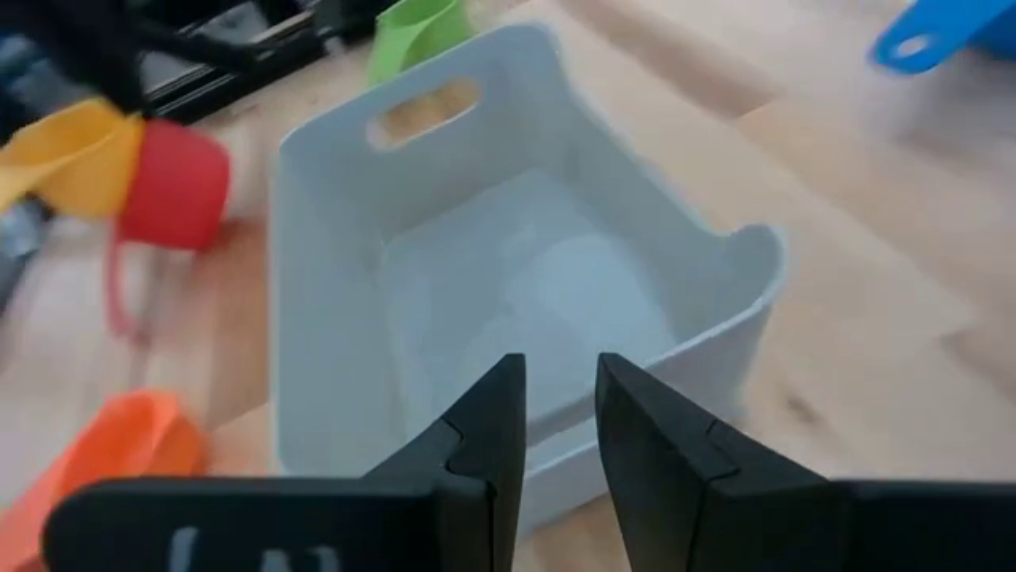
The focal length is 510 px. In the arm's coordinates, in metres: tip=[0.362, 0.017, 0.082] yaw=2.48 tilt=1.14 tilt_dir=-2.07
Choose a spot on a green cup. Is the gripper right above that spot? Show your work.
Green cup: at (424, 24)
Where the gripper would land: (642, 519)
Gap right in the image ≈ -0.097 m
Gap up in the image ≈ 0.358 m
Image right, in the arm's axes = (cos(yaw), sin(yaw)) = (cos(2.48), sin(2.48)) = (-0.789, 0.614)
Image up, in the arm's axes = (-sin(yaw), cos(yaw)) = (-0.614, -0.789)
Move = gap right × image right + gap up × image up = -0.097 × (-0.789, 0.614) + 0.358 × (-0.614, -0.789) = (-0.143, -0.342) m
Goal = tip + move = (0.362, 0.017) + (-0.143, -0.342) = (0.219, -0.325) m
Distance to move = √((-0.143)² + (-0.342)²) = 0.371 m
Lined up (within 0.02 m)? 0.371 ≥ 0.02, so no
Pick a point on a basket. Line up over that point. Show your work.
Basket: at (478, 243)
Where the gripper would land: (642, 519)
Gap right in the image ≈ -0.061 m
Gap up in the image ≈ 0.145 m
Image right, in the arm's axes = (cos(yaw), sin(yaw)) = (cos(2.48), sin(2.48)) = (-0.789, 0.614)
Image up, in the arm's axes = (-sin(yaw), cos(yaw)) = (-0.614, -0.789)
Move = gap right × image right + gap up × image up = -0.061 × (-0.789, 0.614) + 0.145 × (-0.614, -0.789) = (-0.041, -0.152) m
Goal = tip + move = (0.362, 0.017) + (-0.041, -0.152) = (0.321, -0.135) m
Distance to move = √((-0.041)² + (-0.152)²) = 0.157 m
Lined up to begin with (within 0.02 m)? 0.157 ≥ 0.02, so no
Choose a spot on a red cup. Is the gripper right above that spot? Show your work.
Red cup: at (175, 205)
Where the gripper would land: (642, 519)
Gap right in the image ≈ -0.254 m
Gap up in the image ≈ 0.201 m
Image right, in the arm's axes = (cos(yaw), sin(yaw)) = (cos(2.48), sin(2.48)) = (-0.789, 0.614)
Image up, in the arm's axes = (-sin(yaw), cos(yaw)) = (-0.614, -0.789)
Move = gap right × image right + gap up × image up = -0.254 × (-0.789, 0.614) + 0.201 × (-0.614, -0.789) = (0.077, -0.315) m
Goal = tip + move = (0.362, 0.017) + (0.077, -0.315) = (0.439, -0.298) m
Distance to move = √(0.077² + (-0.315)²) = 0.324 m
Lined up (within 0.02 m)? 0.324 ≥ 0.02, so no
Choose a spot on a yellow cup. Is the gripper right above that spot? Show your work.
Yellow cup: at (69, 158)
Where the gripper would land: (642, 519)
Gap right in the image ≈ -0.264 m
Gap up in the image ≈ 0.183 m
Image right, in the arm's axes = (cos(yaw), sin(yaw)) = (cos(2.48), sin(2.48)) = (-0.789, 0.614)
Image up, in the arm's axes = (-sin(yaw), cos(yaw)) = (-0.614, -0.789)
Move = gap right × image right + gap up × image up = -0.264 × (-0.789, 0.614) + 0.183 × (-0.614, -0.789) = (0.096, -0.306) m
Goal = tip + move = (0.362, 0.017) + (0.096, -0.306) = (0.458, -0.289) m
Distance to move = √(0.096² + (-0.306)²) = 0.321 m
Lined up (within 0.02 m)? 0.321 ≥ 0.02, so no
